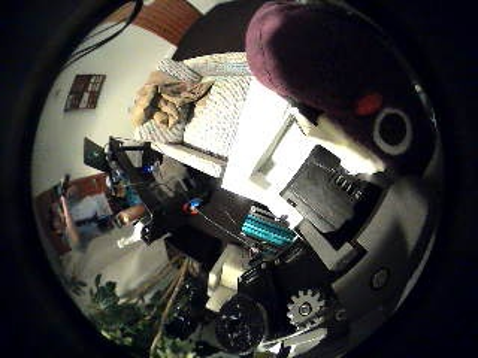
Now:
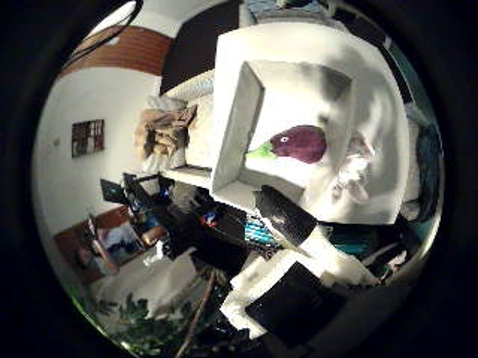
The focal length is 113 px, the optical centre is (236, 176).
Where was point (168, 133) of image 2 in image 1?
[174, 102]
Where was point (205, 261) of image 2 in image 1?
[180, 249]
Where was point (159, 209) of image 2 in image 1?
[144, 185]
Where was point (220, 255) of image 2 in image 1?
[195, 245]
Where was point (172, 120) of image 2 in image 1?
[183, 89]
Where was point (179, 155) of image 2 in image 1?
[179, 130]
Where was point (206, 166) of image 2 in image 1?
[206, 149]
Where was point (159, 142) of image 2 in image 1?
[161, 109]
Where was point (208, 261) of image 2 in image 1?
[183, 250]
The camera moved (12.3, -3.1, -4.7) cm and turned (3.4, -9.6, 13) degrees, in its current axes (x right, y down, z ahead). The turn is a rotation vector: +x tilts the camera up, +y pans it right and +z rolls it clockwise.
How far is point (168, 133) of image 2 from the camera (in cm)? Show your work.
In image 1: (174, 102)
Lens distortion: too large to triangulate
Depth by eye ≈ 73.8 cm
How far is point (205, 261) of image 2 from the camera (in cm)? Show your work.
In image 1: (180, 249)
Lens distortion: too large to triangulate
Depth by eye ≈ 113.8 cm
